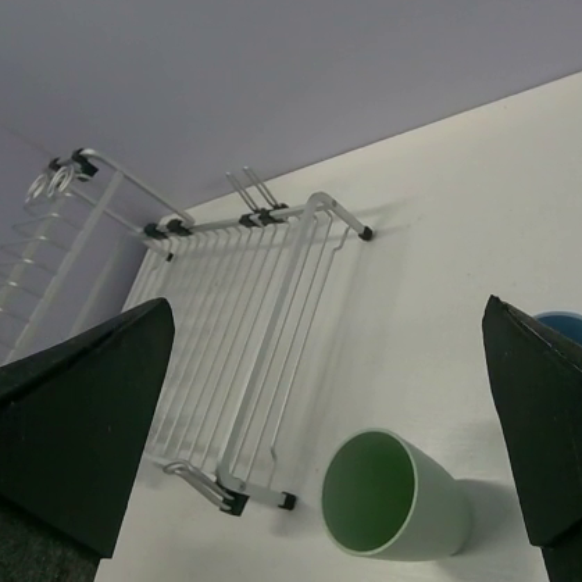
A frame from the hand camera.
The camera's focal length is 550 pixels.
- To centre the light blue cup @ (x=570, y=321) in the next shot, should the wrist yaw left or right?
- right
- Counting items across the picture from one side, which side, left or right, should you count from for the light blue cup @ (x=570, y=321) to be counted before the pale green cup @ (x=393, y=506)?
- right
